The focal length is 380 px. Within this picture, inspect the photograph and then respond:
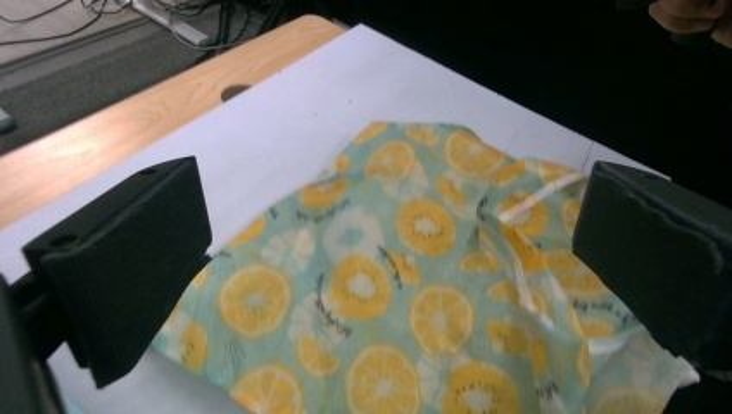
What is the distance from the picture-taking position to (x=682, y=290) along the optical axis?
0.204ft

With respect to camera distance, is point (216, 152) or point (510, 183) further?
point (216, 152)

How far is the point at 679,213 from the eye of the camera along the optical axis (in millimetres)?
63

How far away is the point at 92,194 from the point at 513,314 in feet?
1.17

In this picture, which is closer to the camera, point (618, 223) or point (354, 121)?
point (618, 223)

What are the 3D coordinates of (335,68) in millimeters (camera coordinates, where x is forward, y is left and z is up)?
(518, 42, 193)

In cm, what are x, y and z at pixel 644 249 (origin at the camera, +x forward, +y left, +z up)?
(6.9, -5.1, -0.8)

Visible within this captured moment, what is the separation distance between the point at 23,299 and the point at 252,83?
488 mm

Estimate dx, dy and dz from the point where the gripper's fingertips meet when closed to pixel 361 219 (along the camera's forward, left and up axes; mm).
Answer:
(178, 8, -14)

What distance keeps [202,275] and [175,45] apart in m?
1.58

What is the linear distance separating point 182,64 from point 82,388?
149.2 cm

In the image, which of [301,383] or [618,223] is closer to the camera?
[618,223]

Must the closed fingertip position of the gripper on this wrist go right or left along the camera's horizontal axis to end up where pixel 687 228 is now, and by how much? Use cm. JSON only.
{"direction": "right", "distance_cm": 4.8}

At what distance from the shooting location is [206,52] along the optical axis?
1.53 metres

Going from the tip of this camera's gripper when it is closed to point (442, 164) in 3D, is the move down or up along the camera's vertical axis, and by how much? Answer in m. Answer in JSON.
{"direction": "up", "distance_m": 0.032}

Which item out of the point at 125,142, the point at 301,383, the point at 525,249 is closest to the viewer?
the point at 301,383

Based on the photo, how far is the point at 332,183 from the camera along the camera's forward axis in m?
0.32

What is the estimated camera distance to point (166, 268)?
0.236 feet

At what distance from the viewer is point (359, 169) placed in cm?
32.8

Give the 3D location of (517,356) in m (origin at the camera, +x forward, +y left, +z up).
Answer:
(0.247, -0.100, -0.099)

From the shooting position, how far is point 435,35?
126.1 cm

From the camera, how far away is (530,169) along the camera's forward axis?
12.68 inches

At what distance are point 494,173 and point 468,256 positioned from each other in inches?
3.32

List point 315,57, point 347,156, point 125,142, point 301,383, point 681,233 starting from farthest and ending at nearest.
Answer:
point 315,57 > point 125,142 > point 347,156 > point 301,383 > point 681,233

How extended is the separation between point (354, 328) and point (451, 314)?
0.226 feet

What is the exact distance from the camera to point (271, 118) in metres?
0.43

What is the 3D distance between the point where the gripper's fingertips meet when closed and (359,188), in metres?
0.19
